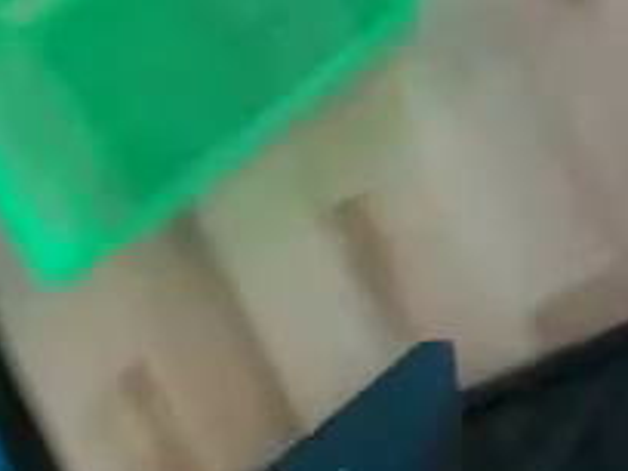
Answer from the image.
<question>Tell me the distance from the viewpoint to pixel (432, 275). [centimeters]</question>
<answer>34.2 cm</answer>
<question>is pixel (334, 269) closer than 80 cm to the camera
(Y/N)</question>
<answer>Y</answer>
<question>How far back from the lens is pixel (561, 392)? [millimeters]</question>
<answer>327 mm</answer>
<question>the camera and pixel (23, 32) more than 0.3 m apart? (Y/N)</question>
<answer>Y</answer>
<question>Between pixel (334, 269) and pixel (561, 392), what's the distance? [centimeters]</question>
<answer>8.9 cm</answer>
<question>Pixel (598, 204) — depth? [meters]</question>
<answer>0.321 m</answer>
